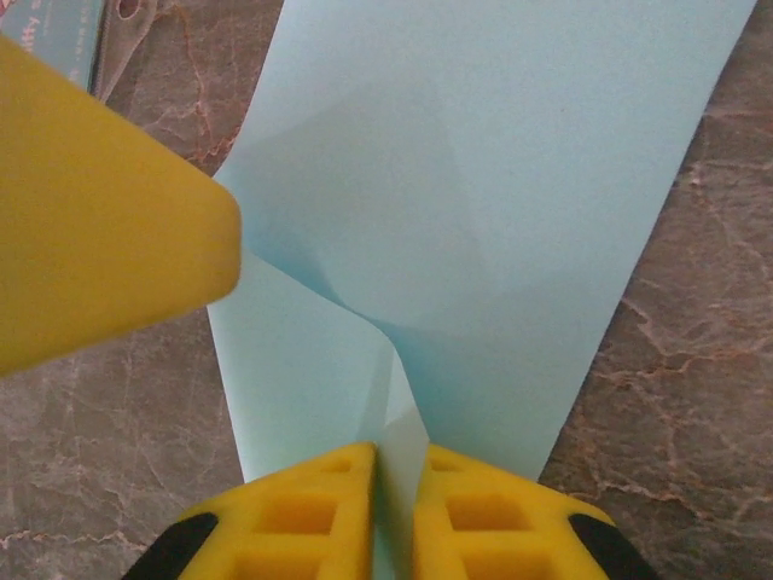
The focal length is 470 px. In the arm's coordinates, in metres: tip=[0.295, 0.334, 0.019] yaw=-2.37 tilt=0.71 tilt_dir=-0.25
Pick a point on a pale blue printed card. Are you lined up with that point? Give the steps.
Pale blue printed card: pixel (48, 29)
Going straight down, the gripper lands at: (393, 463)
Error right in the image ≈ -0.117 m
Error up in the image ≈ 0.124 m
Image right, in the arm's axes = (cos(yaw), sin(yaw)) = (cos(-2.37), sin(-2.37)) = (-0.717, -0.697)
Image up, in the arm's axes = (-sin(yaw), cos(yaw)) = (0.697, -0.717)
Move = error right × image right + error up × image up = -0.117 × (-0.717, -0.697) + 0.124 × (0.697, -0.717) = (0.170, -0.007) m
Target = tip + move = (0.295, 0.334) + (0.170, -0.007) = (0.465, 0.327) m
Length of the move = √(0.170² + (-0.007)²) = 0.170 m
Lined up (within 0.02 m)? 0.170 ≥ 0.02, so no
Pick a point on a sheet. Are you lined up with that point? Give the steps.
Sheet: pixel (507, 181)
Going straight down, the gripper lands at: (393, 463)
Error right in the image ≈ 0.024 m
Error up in the image ≈ 0.055 m
Image right, in the arm's axes = (cos(yaw), sin(yaw)) = (cos(-2.37), sin(-2.37)) = (-0.717, -0.697)
Image up, in the arm's axes = (-sin(yaw), cos(yaw)) = (0.697, -0.717)
Move = error right × image right + error up × image up = 0.024 × (-0.717, -0.697) + 0.055 × (0.697, -0.717) = (0.021, -0.056) m
Target = tip + move = (0.295, 0.334) + (0.021, -0.056) = (0.316, 0.278) m
Length of the move = √(0.021² + (-0.056)²) = 0.060 m
Lined up (within 0.02 m)? 0.060 ≥ 0.02, so no
